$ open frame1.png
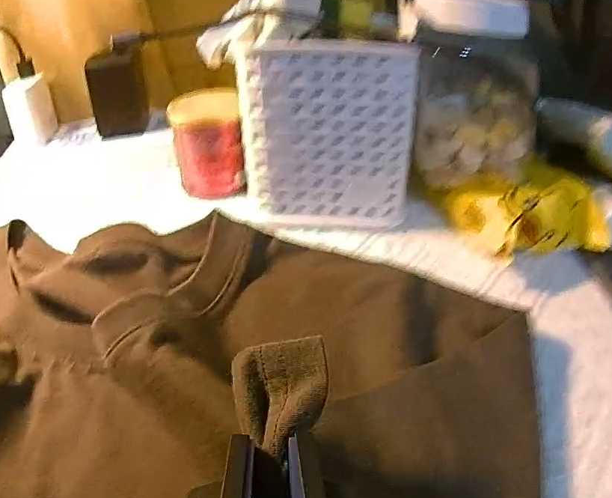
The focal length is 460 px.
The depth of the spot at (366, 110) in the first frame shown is 0.232 meters.
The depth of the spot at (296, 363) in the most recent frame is 0.142 meters.
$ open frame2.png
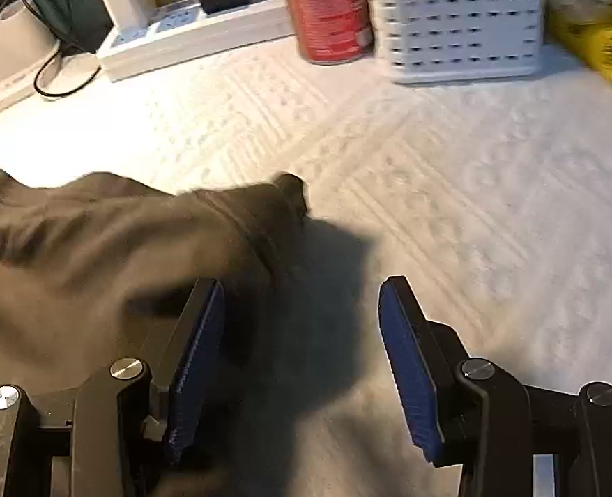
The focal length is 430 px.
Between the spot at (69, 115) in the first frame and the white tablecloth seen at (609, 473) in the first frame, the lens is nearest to the white tablecloth seen at (609, 473) in the first frame.
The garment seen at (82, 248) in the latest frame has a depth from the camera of 0.168 meters.
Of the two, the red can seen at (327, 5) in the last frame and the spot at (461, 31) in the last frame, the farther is the red can seen at (327, 5) in the last frame.
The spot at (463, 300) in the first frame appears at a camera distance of 0.221 meters.
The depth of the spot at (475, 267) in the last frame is 0.152 meters.
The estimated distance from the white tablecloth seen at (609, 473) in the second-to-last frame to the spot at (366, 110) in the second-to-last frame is 0.209 meters.
